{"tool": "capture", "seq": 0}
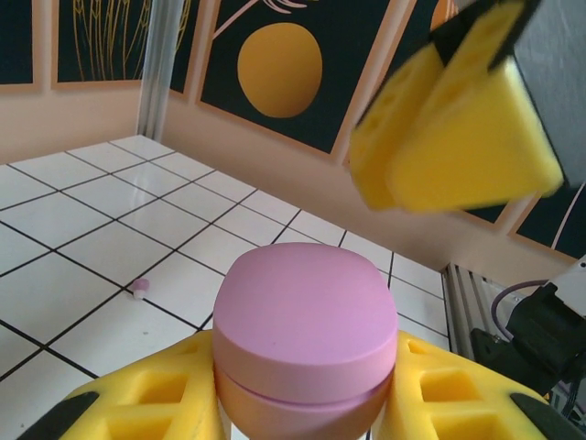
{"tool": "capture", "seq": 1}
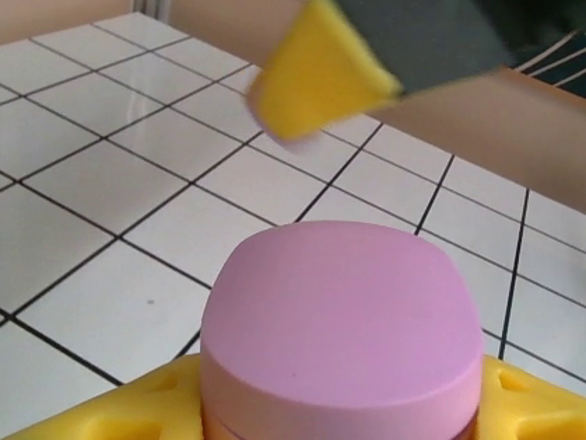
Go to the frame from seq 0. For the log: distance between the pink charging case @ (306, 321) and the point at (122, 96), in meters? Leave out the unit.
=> 0.798
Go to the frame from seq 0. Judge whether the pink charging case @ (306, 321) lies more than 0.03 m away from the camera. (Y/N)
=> Y
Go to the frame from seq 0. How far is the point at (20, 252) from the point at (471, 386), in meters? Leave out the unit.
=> 0.476
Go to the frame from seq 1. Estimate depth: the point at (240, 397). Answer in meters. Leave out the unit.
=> 0.065
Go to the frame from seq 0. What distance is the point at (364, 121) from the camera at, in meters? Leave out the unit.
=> 0.135
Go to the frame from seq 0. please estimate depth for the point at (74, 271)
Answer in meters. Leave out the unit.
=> 0.404
